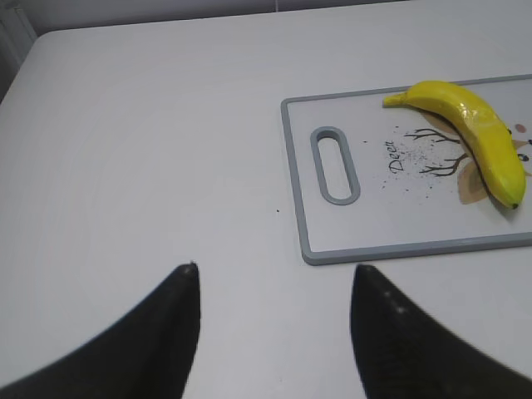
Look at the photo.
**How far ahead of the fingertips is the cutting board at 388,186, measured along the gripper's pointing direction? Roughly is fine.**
28 centimeters.

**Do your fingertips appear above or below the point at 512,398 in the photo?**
Above.

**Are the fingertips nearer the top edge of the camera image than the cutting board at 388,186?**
No.

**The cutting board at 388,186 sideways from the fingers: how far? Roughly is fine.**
Right: 12 centimeters.

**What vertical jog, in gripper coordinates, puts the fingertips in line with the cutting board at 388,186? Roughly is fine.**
Down: 7 centimeters.

